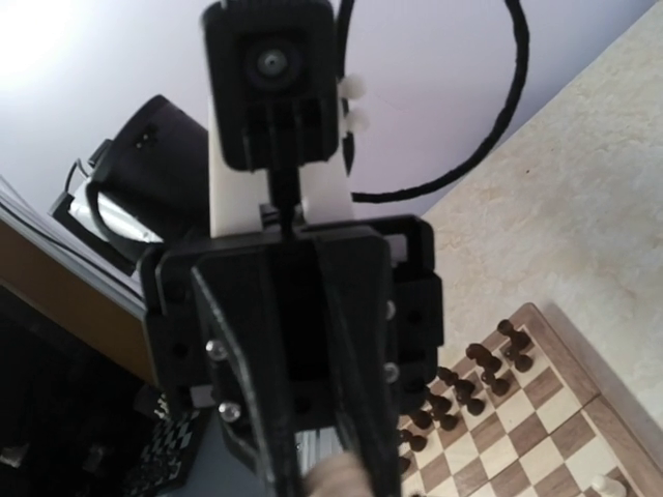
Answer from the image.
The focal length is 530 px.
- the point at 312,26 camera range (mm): 133
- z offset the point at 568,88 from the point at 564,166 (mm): 104
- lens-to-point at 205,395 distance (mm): 182
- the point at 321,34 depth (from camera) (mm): 134
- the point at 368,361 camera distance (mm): 121
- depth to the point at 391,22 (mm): 733
